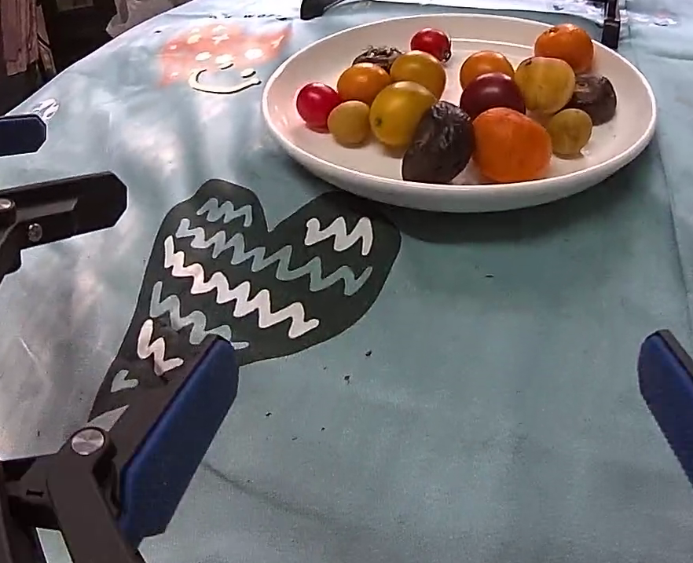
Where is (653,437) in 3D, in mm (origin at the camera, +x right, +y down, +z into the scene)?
(105, 61, 142)

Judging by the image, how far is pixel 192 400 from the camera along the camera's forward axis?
0.10m

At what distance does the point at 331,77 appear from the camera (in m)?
0.35

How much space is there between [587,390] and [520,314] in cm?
4.5

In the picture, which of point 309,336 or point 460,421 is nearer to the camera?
point 460,421

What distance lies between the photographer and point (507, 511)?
141 mm

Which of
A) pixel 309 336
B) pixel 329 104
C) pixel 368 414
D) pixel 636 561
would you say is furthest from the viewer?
pixel 329 104

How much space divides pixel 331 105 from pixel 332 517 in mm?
234

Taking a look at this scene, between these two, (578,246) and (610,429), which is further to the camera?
(578,246)

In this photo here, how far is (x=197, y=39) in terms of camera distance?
0.47m

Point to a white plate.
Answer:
(614, 159)

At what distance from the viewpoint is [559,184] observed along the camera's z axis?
0.20 metres

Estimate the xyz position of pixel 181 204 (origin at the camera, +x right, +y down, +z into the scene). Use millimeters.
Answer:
(-103, -44, 285)

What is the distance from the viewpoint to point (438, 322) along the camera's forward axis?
19.9 centimetres

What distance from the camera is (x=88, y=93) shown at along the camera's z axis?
433 millimetres

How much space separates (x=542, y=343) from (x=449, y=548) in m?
0.09

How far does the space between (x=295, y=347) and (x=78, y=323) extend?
12.4 centimetres

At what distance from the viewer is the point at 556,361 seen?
6.87 inches
